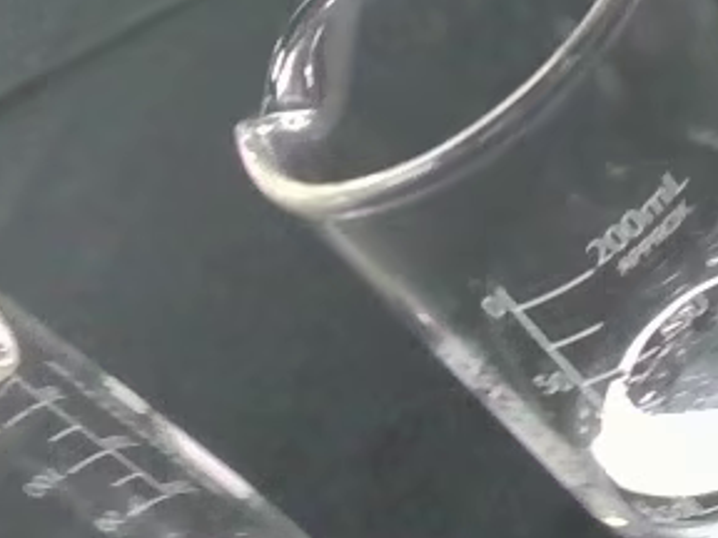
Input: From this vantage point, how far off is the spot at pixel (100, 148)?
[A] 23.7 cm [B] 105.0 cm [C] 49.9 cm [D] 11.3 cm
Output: [C]
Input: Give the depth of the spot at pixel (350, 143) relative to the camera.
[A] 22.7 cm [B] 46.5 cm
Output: [A]
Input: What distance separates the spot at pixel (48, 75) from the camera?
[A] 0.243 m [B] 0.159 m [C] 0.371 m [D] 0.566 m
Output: [D]
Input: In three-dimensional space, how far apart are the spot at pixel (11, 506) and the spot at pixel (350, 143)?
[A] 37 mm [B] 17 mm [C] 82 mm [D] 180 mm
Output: [C]
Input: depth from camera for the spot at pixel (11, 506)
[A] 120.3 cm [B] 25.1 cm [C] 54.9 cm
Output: [B]
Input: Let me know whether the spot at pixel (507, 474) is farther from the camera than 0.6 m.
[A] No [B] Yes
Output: [A]
